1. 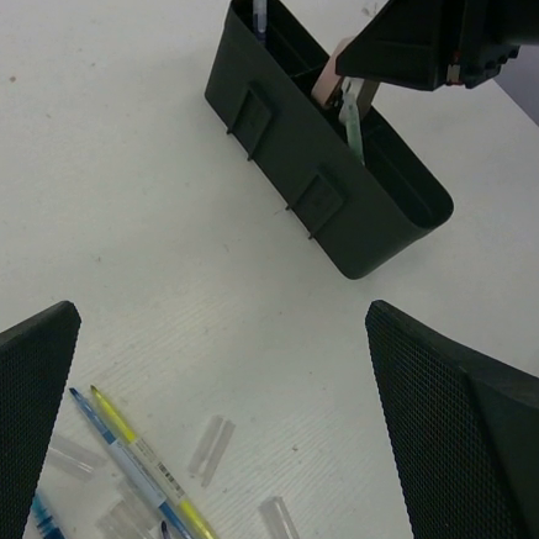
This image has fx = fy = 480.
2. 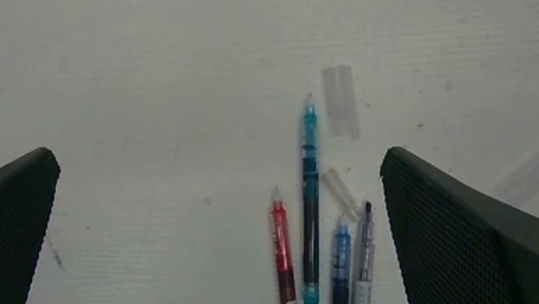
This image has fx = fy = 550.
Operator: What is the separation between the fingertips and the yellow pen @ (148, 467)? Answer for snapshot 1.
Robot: About 19.9 cm
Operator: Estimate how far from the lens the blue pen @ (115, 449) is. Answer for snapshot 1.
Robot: About 30.3 cm
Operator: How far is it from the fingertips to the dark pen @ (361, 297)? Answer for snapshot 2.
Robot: About 20.5 cm
